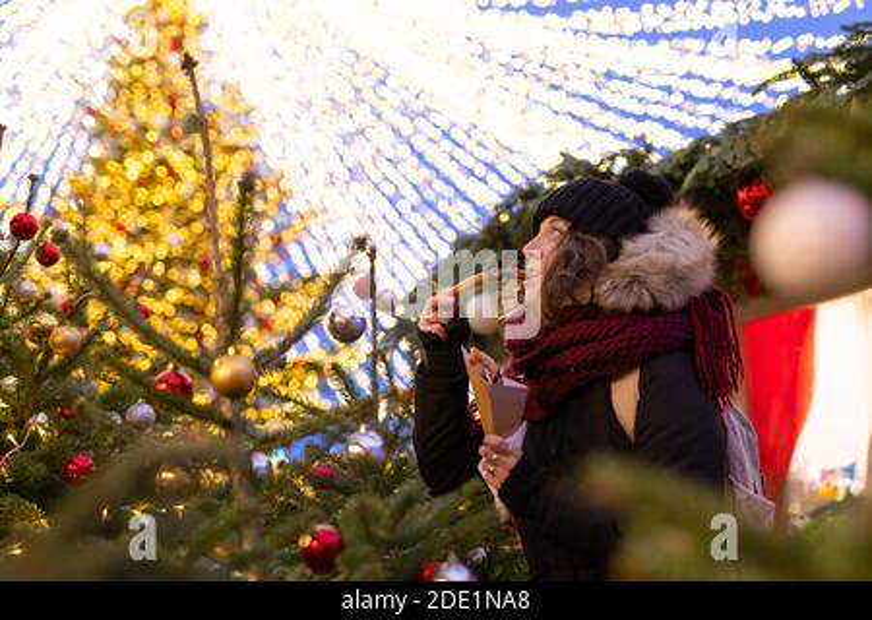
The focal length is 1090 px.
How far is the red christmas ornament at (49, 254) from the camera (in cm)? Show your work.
Edges: (47, 240), (47, 267)
Real span ≈ 6.8 cm
Apparent span = 267 − 240 = 27 px
Depth = focal length × real span ÷ apparent span = 1090 × 6.8 ÷ 27 = 274.5 cm
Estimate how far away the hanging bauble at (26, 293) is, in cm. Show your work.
Edges: (14, 291), (39, 291)
Real span ≈ 6.4 cm
Apparent span = 39 − 14 = 25 px
Depth = focal length × real span ÷ apparent span = 1090 × 6.4 ÷ 25 = 279.0 cm
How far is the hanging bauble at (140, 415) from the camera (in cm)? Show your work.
Edges: (124, 414), (156, 414)
Real span ≈ 5.8 cm
Apparent span = 156 − 124 = 32 px
Depth = focal length × real span ÷ apparent span = 1090 × 5.8 ÷ 32 = 197.6 cm
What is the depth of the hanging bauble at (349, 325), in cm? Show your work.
Edges: (326, 327), (367, 327)
Real span ≈ 7.9 cm
Apparent span = 367 − 326 = 41 px
Depth = focal length × real span ÷ apparent span = 1090 × 7.9 ÷ 41 = 210.0 cm
